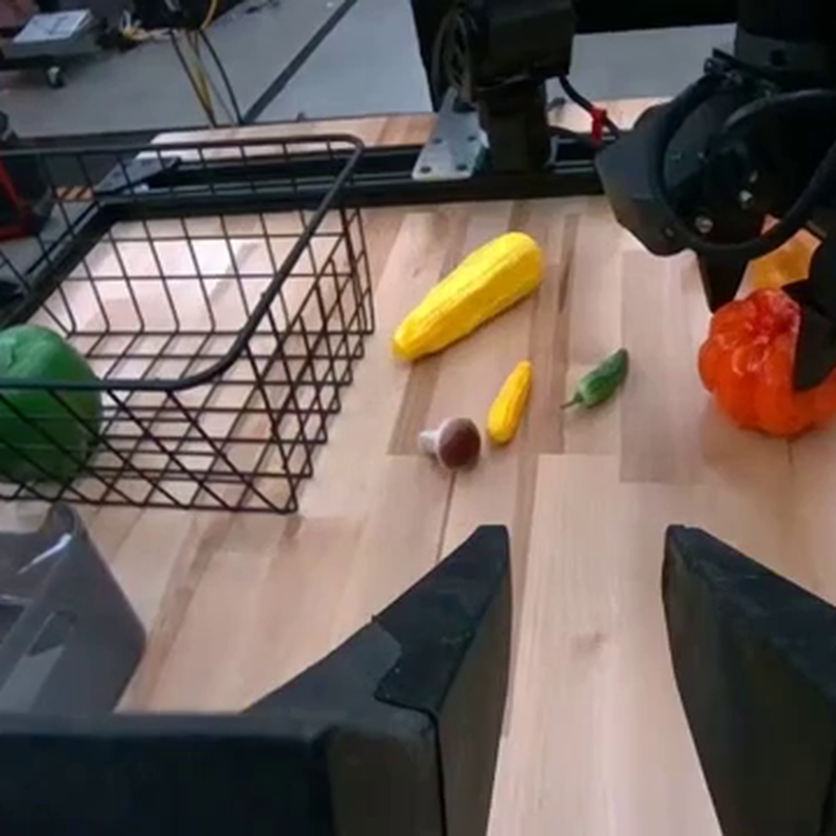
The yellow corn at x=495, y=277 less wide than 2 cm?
No.

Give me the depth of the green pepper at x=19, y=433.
~39.9 cm.

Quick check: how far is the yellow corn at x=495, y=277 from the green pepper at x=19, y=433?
~28.5 cm.

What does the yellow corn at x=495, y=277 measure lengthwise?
~11.6 cm.

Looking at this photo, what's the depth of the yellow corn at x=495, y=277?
~48.6 cm.

